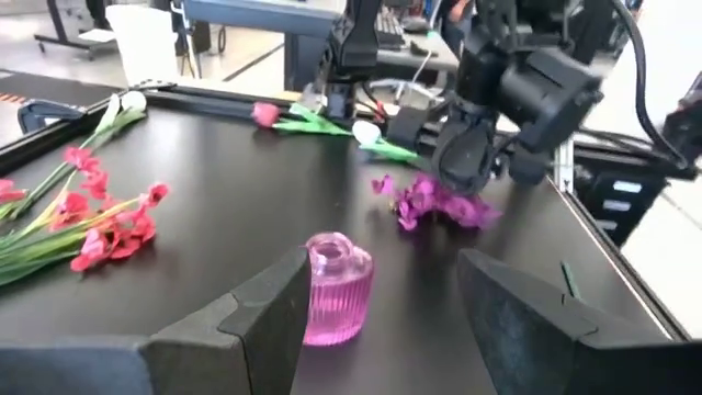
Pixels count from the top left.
Q: Operator question: is the ribbed pink vase on the right of the gripper?
A: no
Q: The ribbed pink vase is how far from the camera?
A: 243 millimetres
